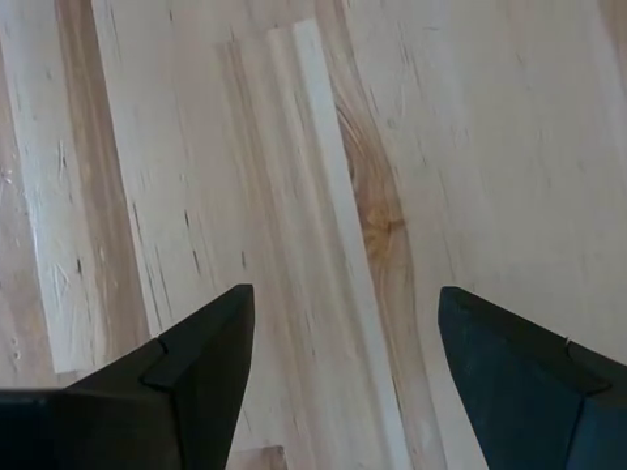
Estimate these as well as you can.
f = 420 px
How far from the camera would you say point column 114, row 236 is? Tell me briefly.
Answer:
Looking through the camera, point column 114, row 236 is about 16.5 cm away.
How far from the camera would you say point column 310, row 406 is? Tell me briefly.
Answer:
Looking through the camera, point column 310, row 406 is about 15.3 cm away.
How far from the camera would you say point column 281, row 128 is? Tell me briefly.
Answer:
Looking through the camera, point column 281, row 128 is about 15.7 cm away.
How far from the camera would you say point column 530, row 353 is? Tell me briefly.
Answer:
Looking through the camera, point column 530, row 353 is about 7.0 cm away.
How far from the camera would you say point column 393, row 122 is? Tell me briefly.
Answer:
Looking through the camera, point column 393, row 122 is about 15.2 cm away.
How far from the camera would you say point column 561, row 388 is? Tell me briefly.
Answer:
Looking through the camera, point column 561, row 388 is about 6.2 cm away.
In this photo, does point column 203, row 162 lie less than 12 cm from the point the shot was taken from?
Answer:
nope
